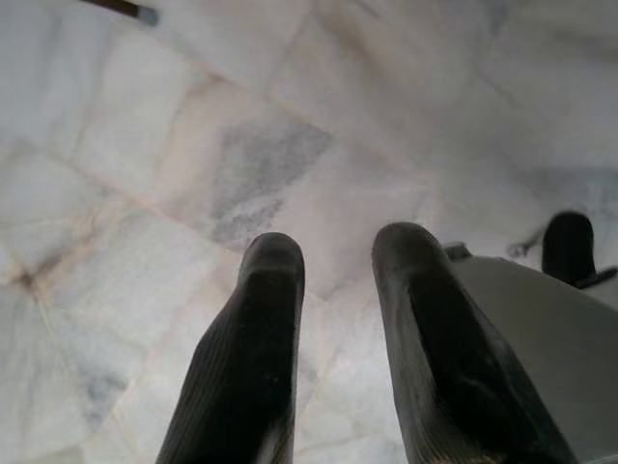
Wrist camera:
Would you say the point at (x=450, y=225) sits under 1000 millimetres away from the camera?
yes
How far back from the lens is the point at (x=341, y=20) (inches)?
25.4 inches
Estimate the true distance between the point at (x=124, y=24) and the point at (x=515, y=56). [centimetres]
66.3 centimetres
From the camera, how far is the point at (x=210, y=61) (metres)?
0.663 metres
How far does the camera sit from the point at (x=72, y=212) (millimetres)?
687 millimetres
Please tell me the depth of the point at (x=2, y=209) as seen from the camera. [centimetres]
70.1 centimetres
